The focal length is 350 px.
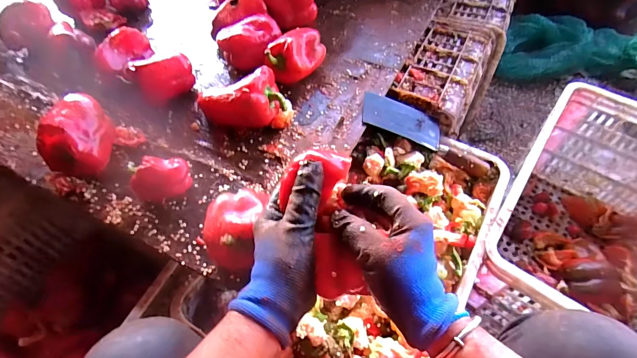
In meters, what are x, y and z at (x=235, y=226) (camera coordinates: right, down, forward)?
(-0.094, 0.053, 0.393)

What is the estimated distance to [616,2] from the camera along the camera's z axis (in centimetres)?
125.5

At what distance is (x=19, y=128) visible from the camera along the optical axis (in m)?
0.605

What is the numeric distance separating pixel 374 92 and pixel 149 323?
1.624 feet

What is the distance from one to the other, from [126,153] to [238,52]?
26.0 centimetres

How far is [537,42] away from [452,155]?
3.001 ft

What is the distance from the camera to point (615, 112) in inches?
28.37

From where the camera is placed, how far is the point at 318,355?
428mm

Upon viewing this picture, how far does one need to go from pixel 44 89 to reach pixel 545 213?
3.725ft

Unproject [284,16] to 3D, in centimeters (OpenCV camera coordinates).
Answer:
(-6.9, -33.6, 71.5)

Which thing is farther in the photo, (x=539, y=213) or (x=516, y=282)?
(x=539, y=213)

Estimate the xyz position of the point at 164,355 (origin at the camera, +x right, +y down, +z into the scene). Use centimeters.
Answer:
(-13.5, 15.4, 30.3)

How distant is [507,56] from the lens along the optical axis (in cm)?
119.9

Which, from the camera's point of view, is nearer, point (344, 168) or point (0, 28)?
point (344, 168)

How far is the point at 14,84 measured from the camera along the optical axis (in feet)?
2.207

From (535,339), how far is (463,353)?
0.096m

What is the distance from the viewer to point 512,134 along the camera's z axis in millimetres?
1037

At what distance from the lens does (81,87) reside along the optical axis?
2.176 feet

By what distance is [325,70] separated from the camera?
67.1cm

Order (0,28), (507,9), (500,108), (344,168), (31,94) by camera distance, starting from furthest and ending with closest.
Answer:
(500,108) > (507,9) > (0,28) > (31,94) > (344,168)

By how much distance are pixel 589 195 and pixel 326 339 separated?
82.8 cm

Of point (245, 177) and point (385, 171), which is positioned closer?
point (245, 177)

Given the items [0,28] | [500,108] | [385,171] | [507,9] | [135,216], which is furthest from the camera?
[500,108]
